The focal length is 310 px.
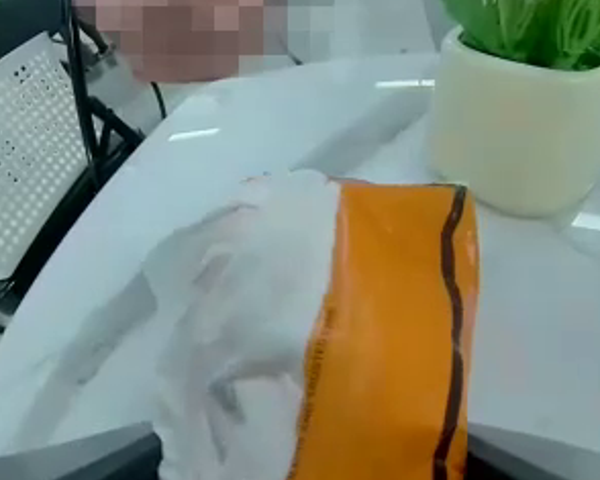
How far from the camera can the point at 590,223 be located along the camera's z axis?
0.134m

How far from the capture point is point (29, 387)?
171 millimetres

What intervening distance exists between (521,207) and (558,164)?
0.102 ft

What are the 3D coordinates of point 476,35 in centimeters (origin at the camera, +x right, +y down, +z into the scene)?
(8.3, -9.9, 12.3)

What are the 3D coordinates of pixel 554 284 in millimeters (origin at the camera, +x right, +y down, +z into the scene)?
(122, 19, 122)

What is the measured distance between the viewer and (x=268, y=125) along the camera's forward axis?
285mm

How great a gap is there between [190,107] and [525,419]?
44.8 cm

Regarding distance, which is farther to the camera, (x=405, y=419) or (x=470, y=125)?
(x=470, y=125)

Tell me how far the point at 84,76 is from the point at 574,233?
58.5cm

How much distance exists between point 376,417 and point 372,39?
1970 millimetres

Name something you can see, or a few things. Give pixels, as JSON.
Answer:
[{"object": "tissue pack", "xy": [370, 436]}]

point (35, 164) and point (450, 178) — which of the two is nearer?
point (450, 178)

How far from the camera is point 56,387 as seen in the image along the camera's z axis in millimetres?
165

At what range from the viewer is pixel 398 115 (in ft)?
0.779

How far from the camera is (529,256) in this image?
135 mm

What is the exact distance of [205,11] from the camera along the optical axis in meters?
0.883

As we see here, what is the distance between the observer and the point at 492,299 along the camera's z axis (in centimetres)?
12.9

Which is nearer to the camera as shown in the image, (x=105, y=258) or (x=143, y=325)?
(x=143, y=325)
